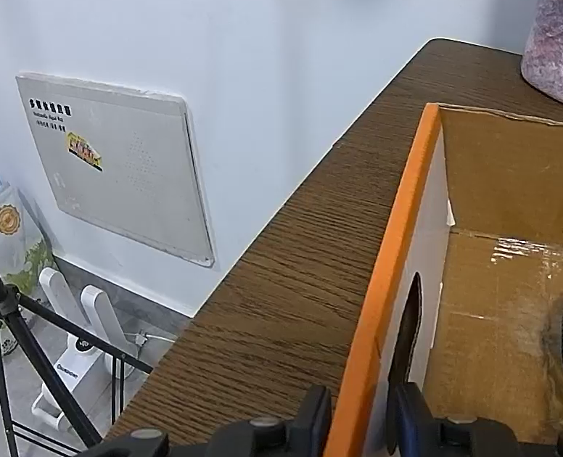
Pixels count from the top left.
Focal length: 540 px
How far is the point at <114, 454> from where the picture was taken? Round it. Spell it out.
Answer:
Eight centimetres
Could you estimate how far the point at <527, 362> is from the camera? Round it. Spell it out.
Answer:
Twenty centimetres
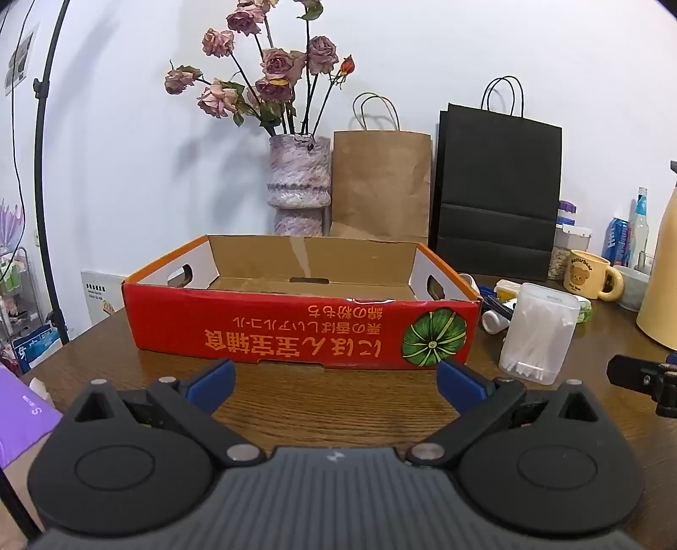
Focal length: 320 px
How far is the point at <558, 70> from where the picture was taken? Round it. Spell it out.
Answer:
Fifty centimetres
Could you estimate how far the point at <157, 244> is from the camera? Round it. Spell it out.
Answer:
Eighty-three centimetres
